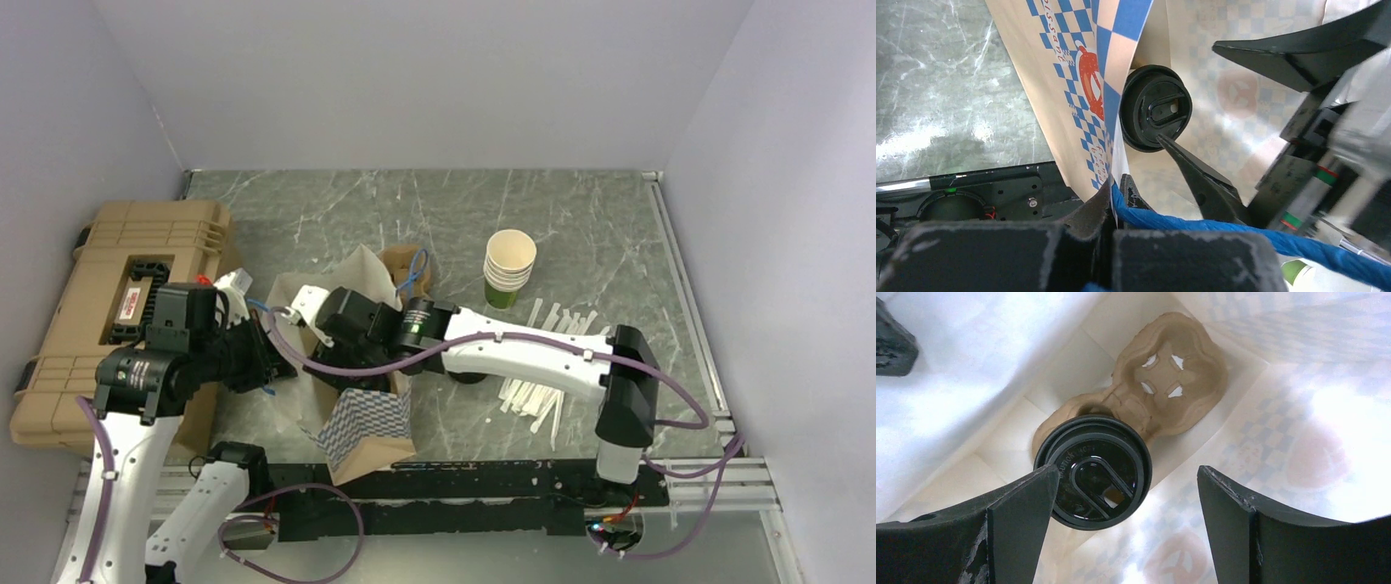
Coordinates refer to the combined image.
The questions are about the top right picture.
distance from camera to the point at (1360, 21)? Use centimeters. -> around 11.3 centimeters
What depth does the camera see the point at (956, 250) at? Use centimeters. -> around 3.2 centimeters
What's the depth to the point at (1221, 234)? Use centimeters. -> around 3.4 centimeters
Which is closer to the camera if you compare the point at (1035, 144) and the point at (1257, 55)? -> the point at (1257, 55)
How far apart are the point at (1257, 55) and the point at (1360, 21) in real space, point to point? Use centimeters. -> around 6.0 centimeters
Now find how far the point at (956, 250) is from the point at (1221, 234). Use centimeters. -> around 3.3 centimeters
